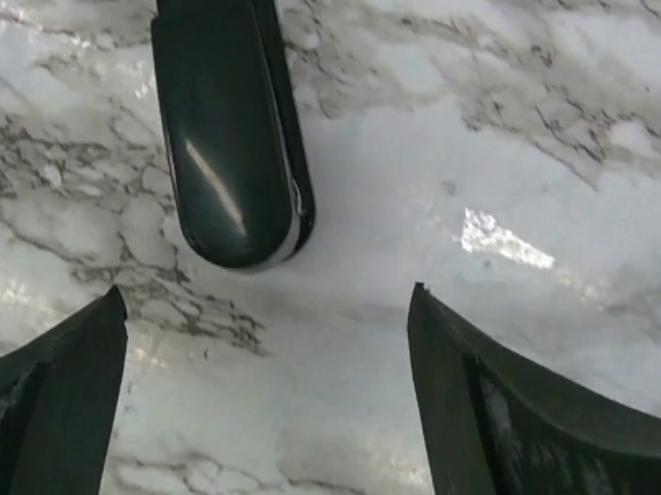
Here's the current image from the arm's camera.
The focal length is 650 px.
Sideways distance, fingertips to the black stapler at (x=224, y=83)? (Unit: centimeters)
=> Left: 1.0cm
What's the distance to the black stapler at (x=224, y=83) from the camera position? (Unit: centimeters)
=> About 15.3cm
